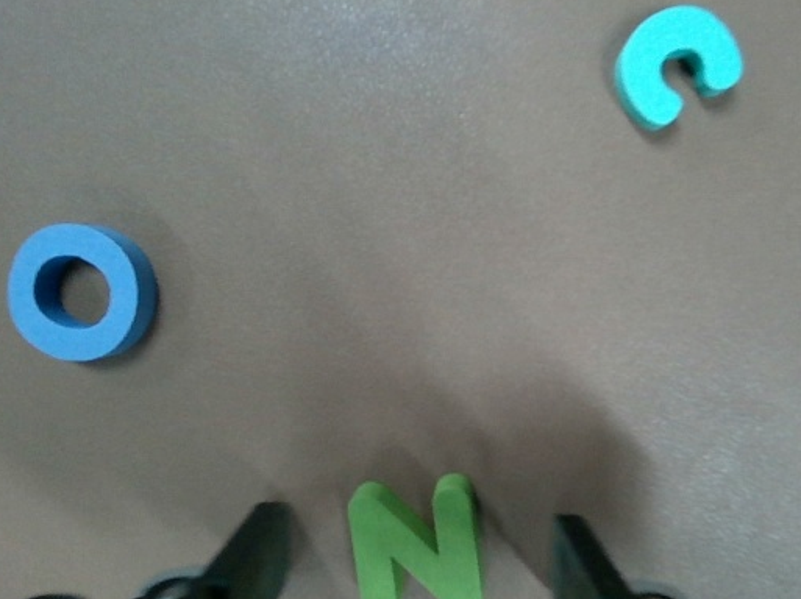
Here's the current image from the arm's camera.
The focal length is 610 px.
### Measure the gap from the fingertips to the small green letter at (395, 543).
approx 2.5 cm

